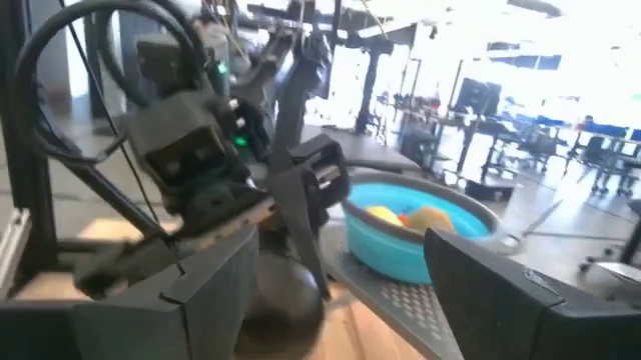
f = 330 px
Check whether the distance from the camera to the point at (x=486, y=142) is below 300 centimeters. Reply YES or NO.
NO
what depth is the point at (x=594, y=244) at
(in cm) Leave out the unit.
313
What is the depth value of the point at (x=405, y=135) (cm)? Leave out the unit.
464
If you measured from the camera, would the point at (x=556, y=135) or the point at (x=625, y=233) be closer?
point at (x=625, y=233)
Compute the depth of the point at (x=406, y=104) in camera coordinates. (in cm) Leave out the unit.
462
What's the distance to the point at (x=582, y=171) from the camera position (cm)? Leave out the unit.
423
